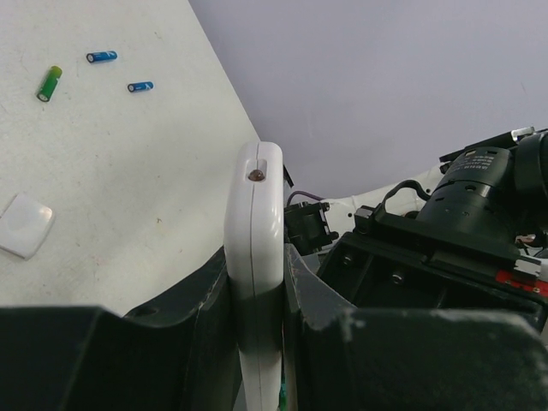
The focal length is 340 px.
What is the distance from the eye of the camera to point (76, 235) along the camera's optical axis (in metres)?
0.313

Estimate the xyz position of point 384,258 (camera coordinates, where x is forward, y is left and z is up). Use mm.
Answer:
(177, -59, -26)

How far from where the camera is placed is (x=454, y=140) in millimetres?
737

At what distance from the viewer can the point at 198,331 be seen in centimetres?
6.9

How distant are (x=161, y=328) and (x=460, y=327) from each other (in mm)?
40

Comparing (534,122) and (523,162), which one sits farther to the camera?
(534,122)

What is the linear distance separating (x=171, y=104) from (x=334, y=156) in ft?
1.389

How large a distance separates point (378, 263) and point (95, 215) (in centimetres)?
28.4

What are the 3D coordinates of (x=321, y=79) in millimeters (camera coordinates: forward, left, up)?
(719, -105, 279)

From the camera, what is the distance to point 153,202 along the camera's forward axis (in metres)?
0.416

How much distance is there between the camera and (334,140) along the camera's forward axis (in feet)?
2.581

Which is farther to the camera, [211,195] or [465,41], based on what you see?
[465,41]

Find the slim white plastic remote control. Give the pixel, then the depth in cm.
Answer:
(254,197), 9.6 cm

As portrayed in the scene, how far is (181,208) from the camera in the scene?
18.11 inches

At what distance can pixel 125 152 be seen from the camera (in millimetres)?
398

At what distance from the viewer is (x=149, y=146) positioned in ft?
1.444

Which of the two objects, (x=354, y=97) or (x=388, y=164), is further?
(x=388, y=164)

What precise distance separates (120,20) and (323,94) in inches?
16.65
